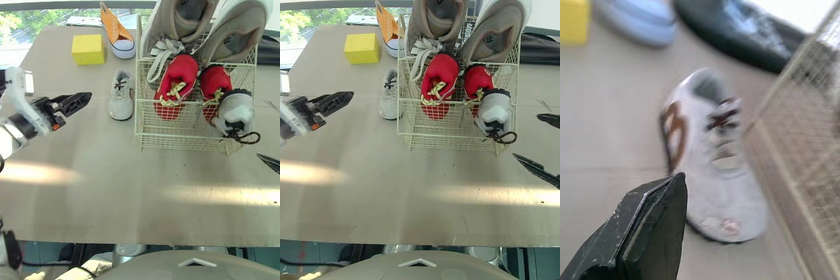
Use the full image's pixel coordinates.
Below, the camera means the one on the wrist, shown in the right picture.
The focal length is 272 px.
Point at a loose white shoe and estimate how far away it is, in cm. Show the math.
Pixel: (714, 174)
Edge pixels: (667, 169), (742, 150)
Span in the image = sqrt((742 - 667)^2 + (169 - 150)^2) = 77 px
Real span: about 7.4 cm
Depth = focal length * real span / span in the image = 272 * 7.4 / 77 = 26.1 cm
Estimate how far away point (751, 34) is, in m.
0.47
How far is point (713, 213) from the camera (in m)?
0.23
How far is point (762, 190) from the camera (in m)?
0.29
